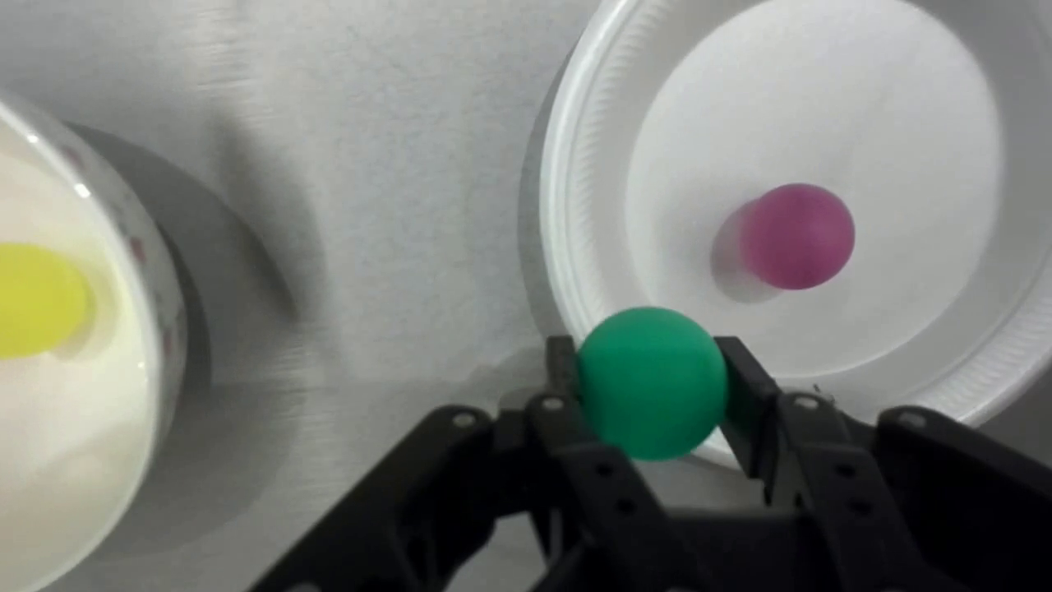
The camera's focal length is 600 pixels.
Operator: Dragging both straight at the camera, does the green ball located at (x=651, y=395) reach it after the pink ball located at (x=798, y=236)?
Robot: no
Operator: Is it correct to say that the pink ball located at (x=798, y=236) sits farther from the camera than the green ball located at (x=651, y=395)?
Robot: yes
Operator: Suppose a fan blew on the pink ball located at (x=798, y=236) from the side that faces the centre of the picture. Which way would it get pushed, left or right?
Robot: right
